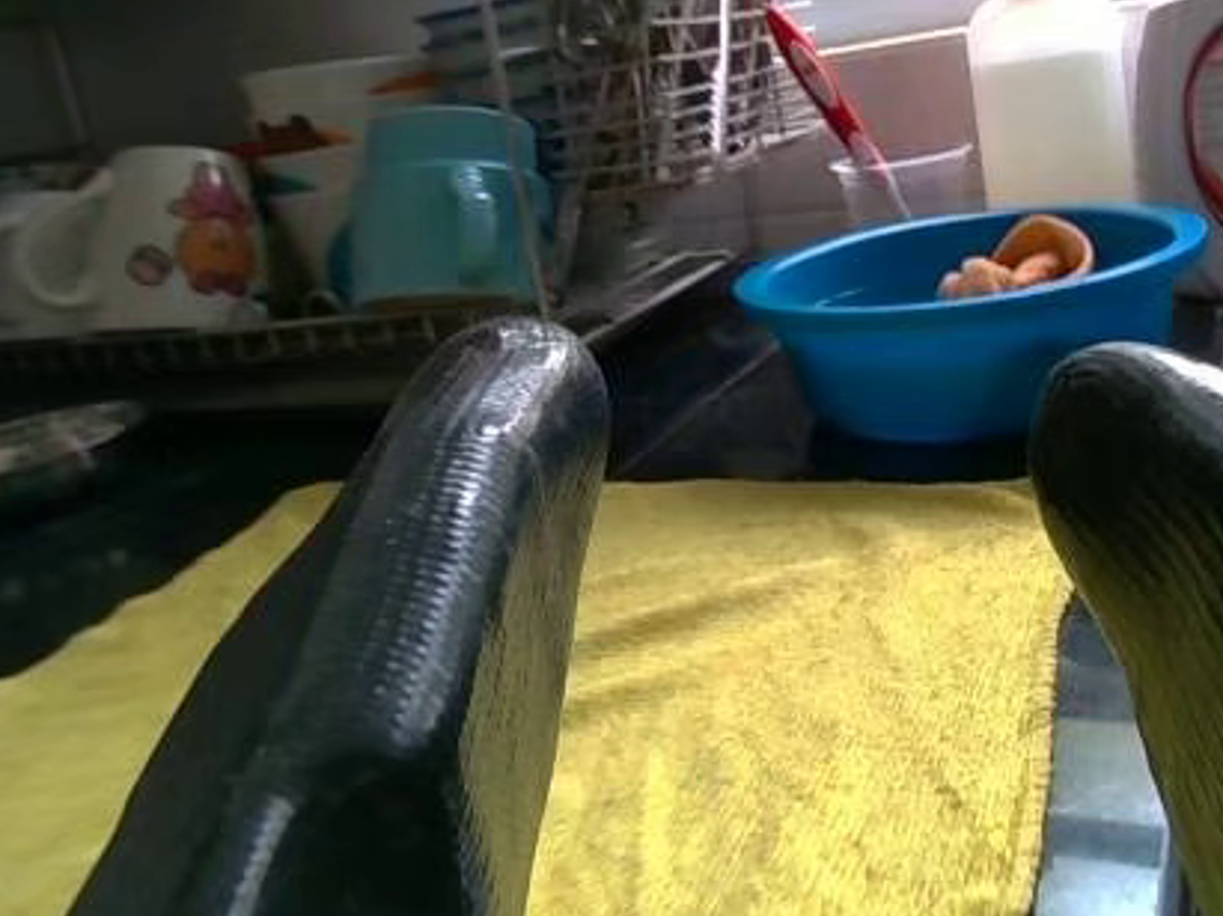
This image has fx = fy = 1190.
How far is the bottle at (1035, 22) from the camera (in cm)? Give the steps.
Real size ≈ 6.6 cm
Opposite edges: (970, 24), (1116, 20)
Apparent size = √((1116 − 970)² + (24 − 20)²) = 146 px
Depth = focal length × real size / apparent size = 1190 × 6.6 / 146 = 53.8 cm
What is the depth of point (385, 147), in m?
0.497
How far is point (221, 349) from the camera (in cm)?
56.1
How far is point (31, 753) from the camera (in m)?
0.297
